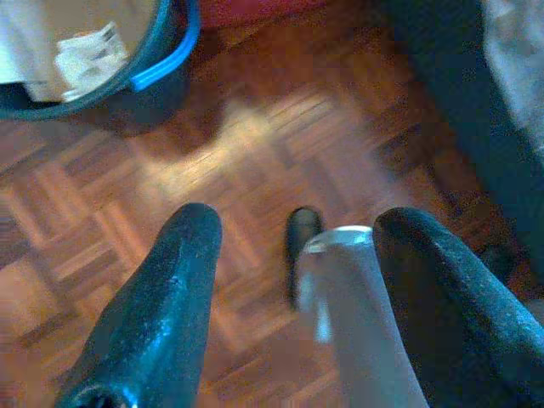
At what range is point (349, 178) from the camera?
628 mm

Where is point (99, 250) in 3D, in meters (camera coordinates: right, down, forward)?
(-0.333, 0.084, 0.658)

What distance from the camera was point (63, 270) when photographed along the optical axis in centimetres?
66.0

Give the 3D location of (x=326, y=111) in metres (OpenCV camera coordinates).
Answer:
(0.099, -0.173, 0.624)

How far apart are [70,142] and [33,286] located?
292 millimetres

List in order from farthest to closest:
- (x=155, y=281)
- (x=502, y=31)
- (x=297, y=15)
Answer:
(x=297, y=15) → (x=502, y=31) → (x=155, y=281)

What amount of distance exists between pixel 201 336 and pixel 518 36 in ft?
1.65

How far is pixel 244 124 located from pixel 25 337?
59.8cm

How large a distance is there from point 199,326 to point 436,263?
0.165 feet

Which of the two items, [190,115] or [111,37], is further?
[190,115]

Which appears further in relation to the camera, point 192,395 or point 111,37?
point 111,37

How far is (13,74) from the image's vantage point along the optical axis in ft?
1.39

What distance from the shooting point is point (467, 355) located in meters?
0.06

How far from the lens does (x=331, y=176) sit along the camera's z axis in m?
0.63

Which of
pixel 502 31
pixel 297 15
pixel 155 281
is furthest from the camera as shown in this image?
pixel 297 15

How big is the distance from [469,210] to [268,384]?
499 millimetres

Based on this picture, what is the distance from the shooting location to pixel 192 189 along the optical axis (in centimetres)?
64.2

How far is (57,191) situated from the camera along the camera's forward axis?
0.65m

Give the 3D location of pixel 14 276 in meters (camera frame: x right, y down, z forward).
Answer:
(-0.505, 0.137, 0.667)

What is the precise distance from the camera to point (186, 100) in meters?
0.63

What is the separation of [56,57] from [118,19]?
101 mm

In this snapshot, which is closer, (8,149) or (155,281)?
(155,281)

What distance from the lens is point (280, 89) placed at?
62.6cm
